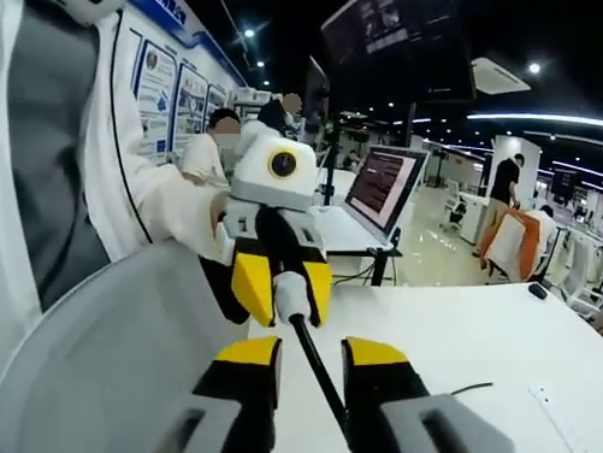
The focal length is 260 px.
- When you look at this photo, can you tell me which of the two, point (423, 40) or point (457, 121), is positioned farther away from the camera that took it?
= point (457, 121)
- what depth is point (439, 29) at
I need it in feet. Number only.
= 1.1
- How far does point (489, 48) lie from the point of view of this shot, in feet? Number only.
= 5.6
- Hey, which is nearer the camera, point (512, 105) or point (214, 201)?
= point (214, 201)
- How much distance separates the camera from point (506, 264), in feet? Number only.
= 6.1
